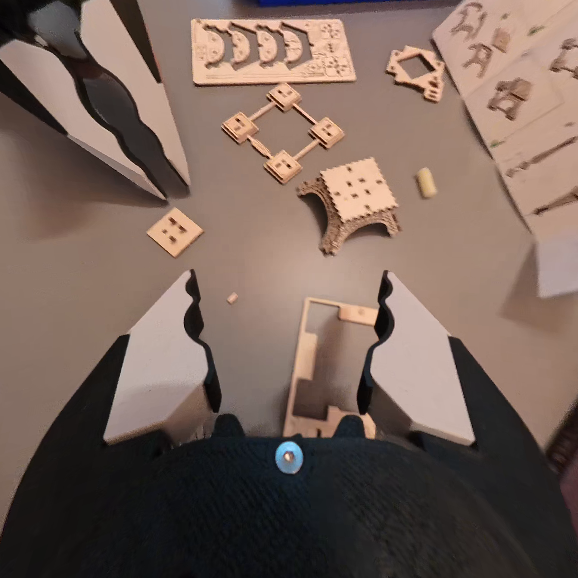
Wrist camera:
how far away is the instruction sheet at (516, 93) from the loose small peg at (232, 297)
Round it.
around 32 centimeters
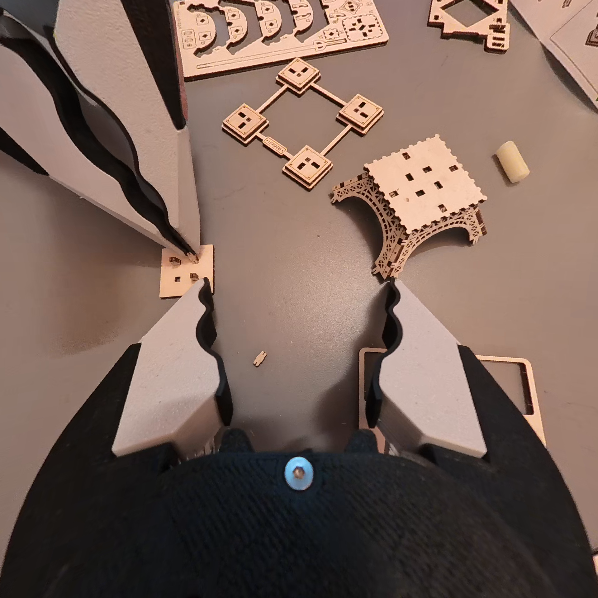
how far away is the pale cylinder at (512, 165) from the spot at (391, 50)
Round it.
around 13 centimeters
